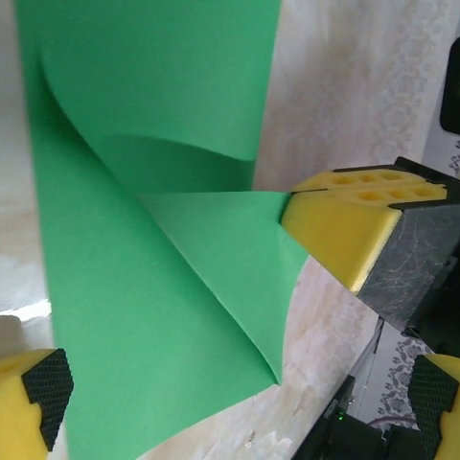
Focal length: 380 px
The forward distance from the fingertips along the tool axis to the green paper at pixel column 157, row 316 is 4 cm.
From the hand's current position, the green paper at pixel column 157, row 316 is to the left.
